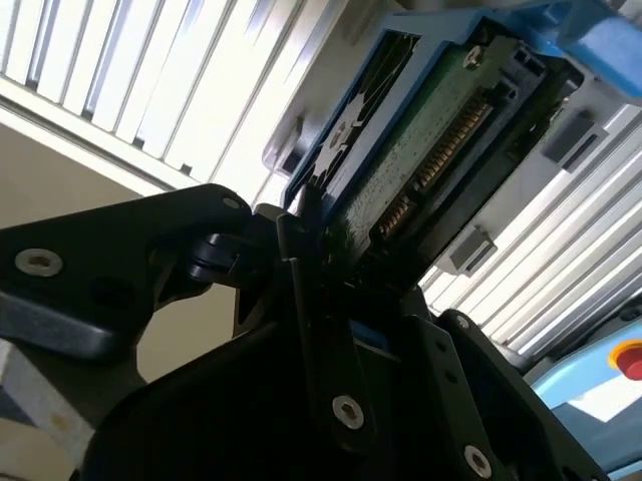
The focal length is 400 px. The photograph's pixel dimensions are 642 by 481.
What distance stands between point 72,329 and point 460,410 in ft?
0.235

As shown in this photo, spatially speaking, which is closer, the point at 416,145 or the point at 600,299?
the point at 416,145

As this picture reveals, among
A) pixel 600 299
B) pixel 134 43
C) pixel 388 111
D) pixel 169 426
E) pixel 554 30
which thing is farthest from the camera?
pixel 600 299

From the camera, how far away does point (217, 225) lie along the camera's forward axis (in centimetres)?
10.4

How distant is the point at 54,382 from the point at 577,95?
331 mm

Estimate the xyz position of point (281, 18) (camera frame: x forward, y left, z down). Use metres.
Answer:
(0.267, 0.026, -0.149)

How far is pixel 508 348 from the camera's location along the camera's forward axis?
1.361 feet

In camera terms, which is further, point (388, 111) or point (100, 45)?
point (100, 45)

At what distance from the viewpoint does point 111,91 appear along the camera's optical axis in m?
0.295

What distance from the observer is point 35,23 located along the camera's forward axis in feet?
0.894

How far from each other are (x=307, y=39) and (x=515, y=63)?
0.713 feet

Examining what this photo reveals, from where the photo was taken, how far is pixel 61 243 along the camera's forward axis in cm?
7.4

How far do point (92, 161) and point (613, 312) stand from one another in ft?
1.625

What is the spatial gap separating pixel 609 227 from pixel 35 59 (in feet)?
1.555

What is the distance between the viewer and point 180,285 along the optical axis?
0.102 m

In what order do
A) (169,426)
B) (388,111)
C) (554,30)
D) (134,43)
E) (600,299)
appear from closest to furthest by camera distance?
1. (169,426)
2. (554,30)
3. (388,111)
4. (134,43)
5. (600,299)

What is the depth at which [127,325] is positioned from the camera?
0.066 m

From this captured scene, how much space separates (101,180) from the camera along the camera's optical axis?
330 millimetres

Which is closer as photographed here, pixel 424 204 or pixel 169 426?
pixel 169 426

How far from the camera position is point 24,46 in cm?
28.0

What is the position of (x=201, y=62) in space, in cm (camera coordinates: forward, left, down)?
(28.3, 8.4, -12.6)

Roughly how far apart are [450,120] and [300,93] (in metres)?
0.208

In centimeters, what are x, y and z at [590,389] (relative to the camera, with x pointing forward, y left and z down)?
(39.6, -27.3, 15.2)
